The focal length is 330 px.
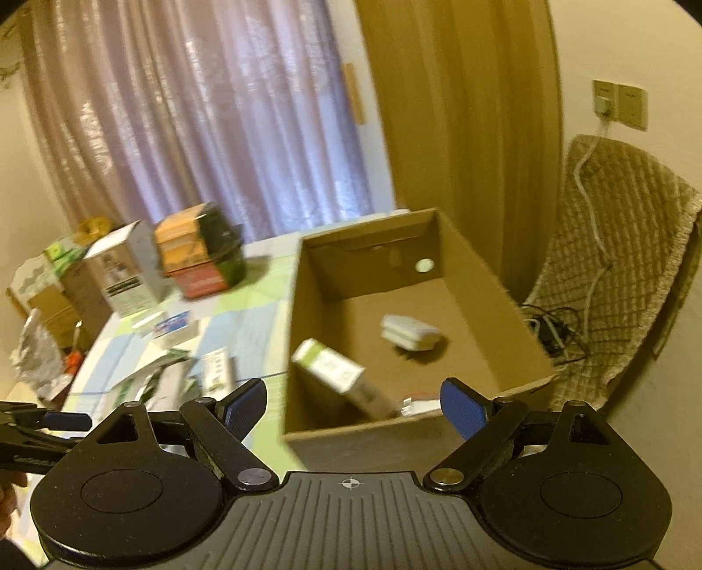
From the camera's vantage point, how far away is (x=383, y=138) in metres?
0.688

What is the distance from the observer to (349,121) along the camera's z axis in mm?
1353

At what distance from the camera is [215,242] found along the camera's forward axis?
582 millimetres

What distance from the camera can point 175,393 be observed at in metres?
0.396

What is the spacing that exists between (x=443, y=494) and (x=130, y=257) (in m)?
0.749

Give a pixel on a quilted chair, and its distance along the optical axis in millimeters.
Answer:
(614,272), 530 millimeters

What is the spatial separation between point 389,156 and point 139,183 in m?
1.406

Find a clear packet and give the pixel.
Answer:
(421, 406)

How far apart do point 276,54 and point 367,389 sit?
1.518 m

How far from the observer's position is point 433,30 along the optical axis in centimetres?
51.9

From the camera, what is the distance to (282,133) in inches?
54.29

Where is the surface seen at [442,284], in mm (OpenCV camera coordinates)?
(149, -32, 524)

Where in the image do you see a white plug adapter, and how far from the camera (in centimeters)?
[410, 333], 38.6 centimeters

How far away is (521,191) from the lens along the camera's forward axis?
0.774m

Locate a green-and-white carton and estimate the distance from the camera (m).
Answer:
[334,373], 0.271 m

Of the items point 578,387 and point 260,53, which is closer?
point 578,387

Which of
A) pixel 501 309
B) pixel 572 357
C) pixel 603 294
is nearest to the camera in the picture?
pixel 501 309

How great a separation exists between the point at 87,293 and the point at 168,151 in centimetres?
77.6

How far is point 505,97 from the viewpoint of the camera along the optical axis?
0.617 metres

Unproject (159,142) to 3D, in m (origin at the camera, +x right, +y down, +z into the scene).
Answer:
(-0.935, -0.788, 1.259)

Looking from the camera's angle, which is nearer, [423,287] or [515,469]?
[515,469]
